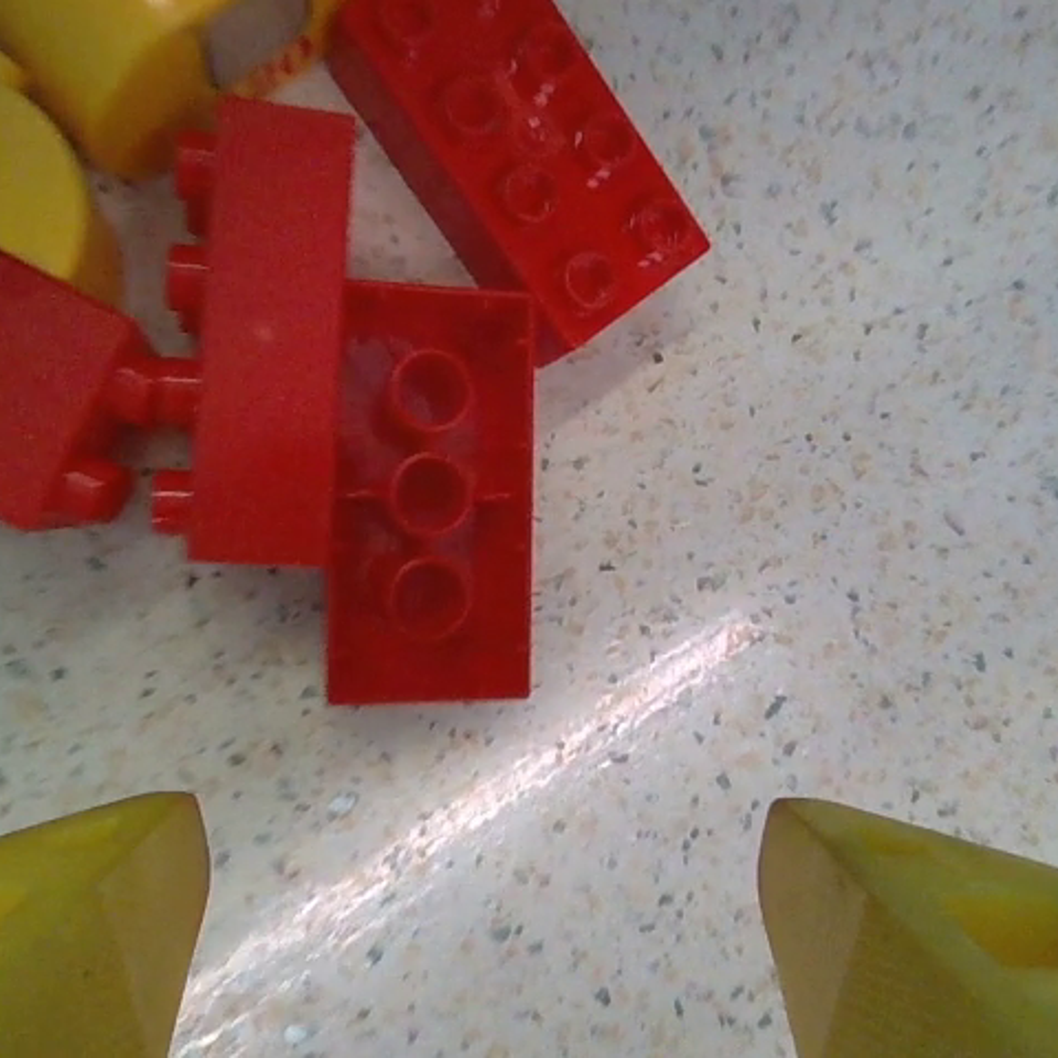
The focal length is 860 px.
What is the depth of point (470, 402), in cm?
13.3
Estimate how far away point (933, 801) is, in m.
0.178
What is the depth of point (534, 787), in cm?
15.9
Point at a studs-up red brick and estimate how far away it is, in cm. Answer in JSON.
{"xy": [481, 93], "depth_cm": 13.5}
